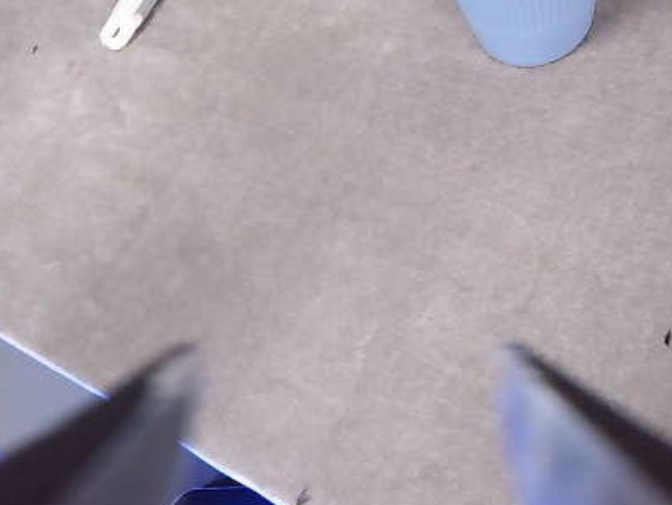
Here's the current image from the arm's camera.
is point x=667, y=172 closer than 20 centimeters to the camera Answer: No.
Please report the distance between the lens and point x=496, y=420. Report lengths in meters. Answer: 0.31 meters, roughly.
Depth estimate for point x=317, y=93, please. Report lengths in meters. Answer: About 0.40 meters.
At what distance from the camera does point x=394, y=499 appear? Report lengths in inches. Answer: It's 13 inches away.
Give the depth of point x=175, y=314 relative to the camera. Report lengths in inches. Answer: That's 15 inches.
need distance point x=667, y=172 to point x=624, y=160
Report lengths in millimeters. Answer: It comes to 18 millimeters.
